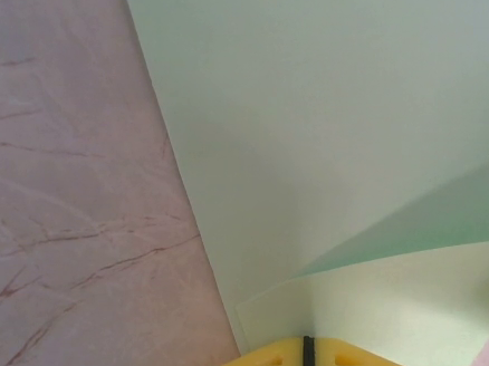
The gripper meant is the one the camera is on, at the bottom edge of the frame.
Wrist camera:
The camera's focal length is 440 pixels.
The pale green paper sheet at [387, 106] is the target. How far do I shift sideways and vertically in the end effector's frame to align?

Right: 15 mm / up: 51 mm.

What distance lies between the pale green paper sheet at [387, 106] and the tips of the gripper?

55 mm.

